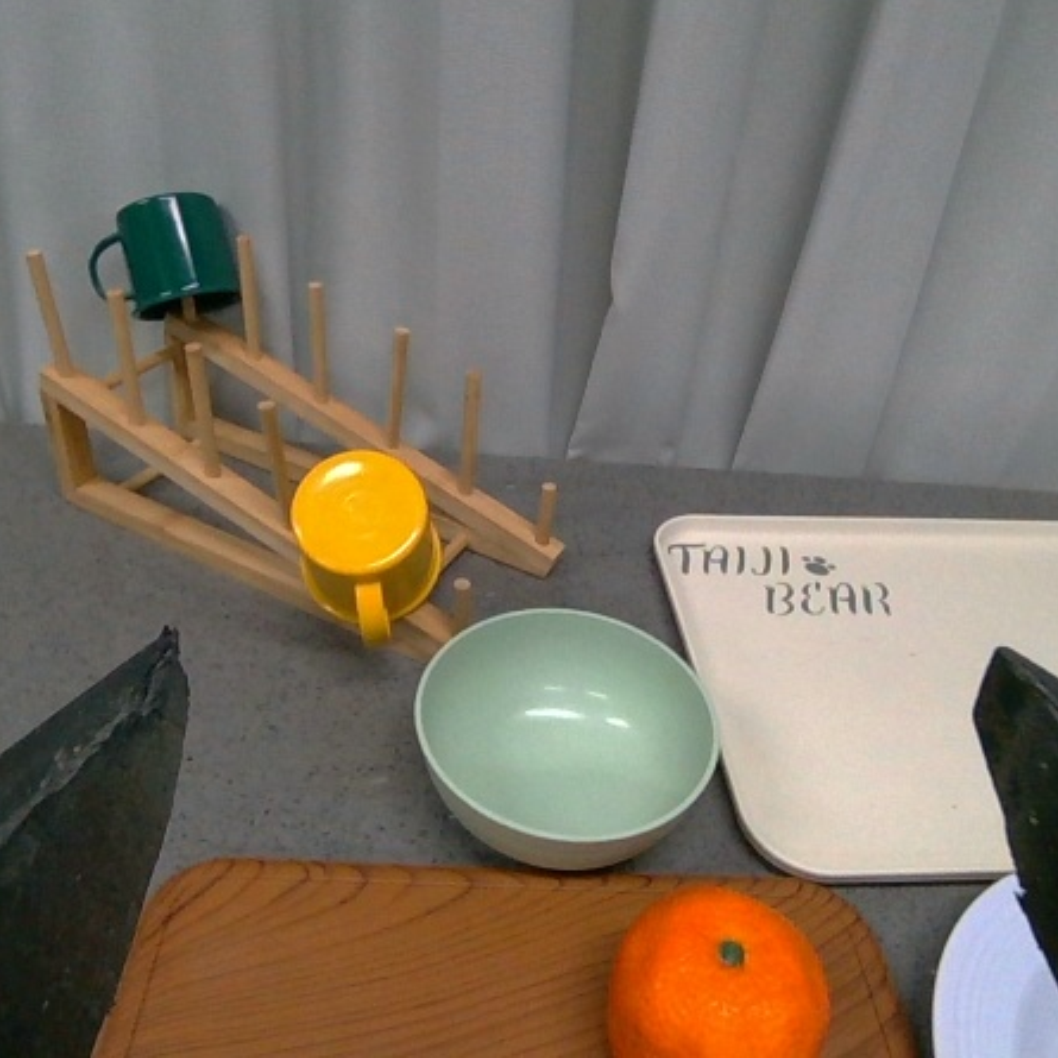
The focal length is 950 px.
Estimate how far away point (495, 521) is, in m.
0.598
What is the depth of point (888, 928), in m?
0.407
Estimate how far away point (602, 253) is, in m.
0.649
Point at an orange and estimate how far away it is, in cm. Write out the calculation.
Location: (719, 978)
Endpoints: (612, 971), (826, 971)
Size in pixels = 826 - 612 = 214 px
Physical size ≈ 7.1 cm
Distance = focal length · physical size / size in pixels = 950 · 7.1 / 214 = 31.5 cm
